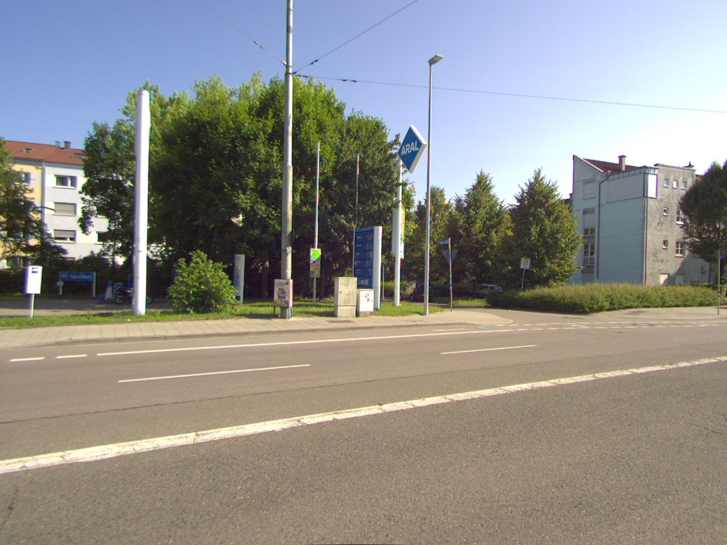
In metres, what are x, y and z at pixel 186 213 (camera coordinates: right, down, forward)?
(-9.60, -3.07, 24.15)

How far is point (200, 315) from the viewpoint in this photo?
13912 mm

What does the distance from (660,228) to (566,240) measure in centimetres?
1656

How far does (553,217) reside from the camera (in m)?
29.9

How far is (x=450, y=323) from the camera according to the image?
1559 cm

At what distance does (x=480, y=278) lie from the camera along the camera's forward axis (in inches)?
1614

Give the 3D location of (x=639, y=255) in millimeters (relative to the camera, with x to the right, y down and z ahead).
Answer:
(23647, -1416, 38629)

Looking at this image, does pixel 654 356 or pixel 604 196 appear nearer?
pixel 654 356

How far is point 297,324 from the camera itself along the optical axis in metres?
13.3

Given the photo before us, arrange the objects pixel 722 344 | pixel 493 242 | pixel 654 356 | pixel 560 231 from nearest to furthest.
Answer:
pixel 654 356, pixel 722 344, pixel 560 231, pixel 493 242

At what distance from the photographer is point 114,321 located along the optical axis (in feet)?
41.2

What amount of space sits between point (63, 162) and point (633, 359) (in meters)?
54.3

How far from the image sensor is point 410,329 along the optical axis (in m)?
13.6

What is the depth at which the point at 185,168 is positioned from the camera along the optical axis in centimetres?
2081

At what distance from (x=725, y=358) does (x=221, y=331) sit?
11.4 metres

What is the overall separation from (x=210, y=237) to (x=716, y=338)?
2065 cm

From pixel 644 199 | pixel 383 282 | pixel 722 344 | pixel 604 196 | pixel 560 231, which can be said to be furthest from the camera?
pixel 383 282

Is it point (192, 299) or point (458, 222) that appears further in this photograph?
point (458, 222)

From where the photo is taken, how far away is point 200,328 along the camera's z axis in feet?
39.3

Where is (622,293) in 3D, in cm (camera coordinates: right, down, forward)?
(1457, 115, 2534)

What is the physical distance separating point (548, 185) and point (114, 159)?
91.9 ft

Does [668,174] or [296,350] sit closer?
[296,350]

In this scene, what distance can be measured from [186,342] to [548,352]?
798 cm
